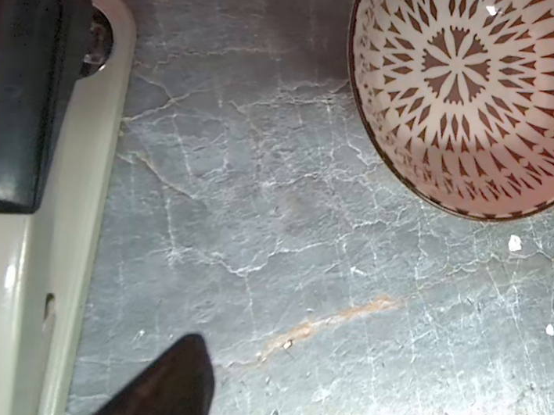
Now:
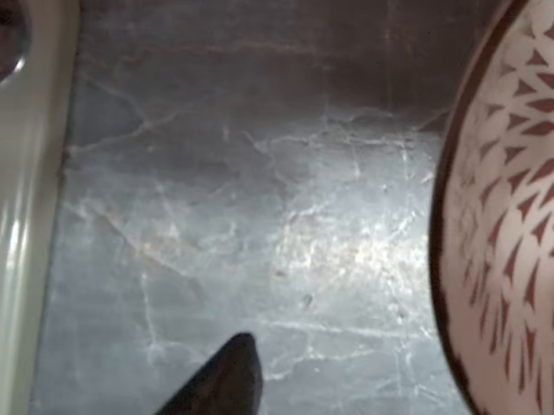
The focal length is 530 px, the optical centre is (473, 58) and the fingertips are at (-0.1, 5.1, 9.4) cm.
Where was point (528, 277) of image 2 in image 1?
[405, 145]
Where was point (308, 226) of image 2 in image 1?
[273, 158]
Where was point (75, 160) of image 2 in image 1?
[127, 126]
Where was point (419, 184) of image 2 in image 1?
[339, 125]
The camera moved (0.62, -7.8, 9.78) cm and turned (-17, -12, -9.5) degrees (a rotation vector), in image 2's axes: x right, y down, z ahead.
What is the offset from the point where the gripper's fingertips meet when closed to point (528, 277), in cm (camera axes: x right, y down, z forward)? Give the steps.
Match in image 1: (405, 145)
Lens distortion: small
Without the rotation = (405, 145) rotated by (17, 12, 9.5) degrees = (517, -16)
Parallax in y = -16 - 277 = -293 px
Pixels from centre = -16 - 58 = -74 px
Depth = (focal length · move down - pixels from centre · move ahead) / parallax = (530 · (-7.8) - (-74) · 9.78) / (-293) = (-4134 - (-723.72)) / (-293) = -3410.28 / (-293) = 11.6 cm
Right of the camera ≈ 1.2 cm
Down from the camera ≈ 4.5 cm
Offset = (right, down, depth) - fingertips = (1.2, 4.5, 11.6) - (-0.1, 5.1, 9.4) = (1.3, -0.6, 2.2) cm
If I closed now, would that point be between the fingertips? no
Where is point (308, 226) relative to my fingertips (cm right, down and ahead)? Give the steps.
Match in image 1: (273, 158)
Lens distortion: small
Without the rotation = (273, 158) rotated by (17, 12, 9.5) degrees = (393, -25)
Parallax in y = -25 - 226 = -251 px
Pixels from centre = -25 - 58 = -83 px
Depth = (focal length · move down - pixels from centre · move ahead) / parallax = (530 · (-7.8) - (-83) · 9.78) / (-251) = (-4134 - (-811.74)) / (-251) = -3322.26 / (-251) = 13.2 cm
Right of the camera ≈ -4.1 cm
Down from the camera ≈ 3.9 cm
Offset = (right, down, depth) - fingertips = (-4.1, 3.9, 13.2) - (-0.1, 5.1, 9.4) = (-4.0, -1.2, 3.8) cm
If I closed now, would that point be between the fingertips? no
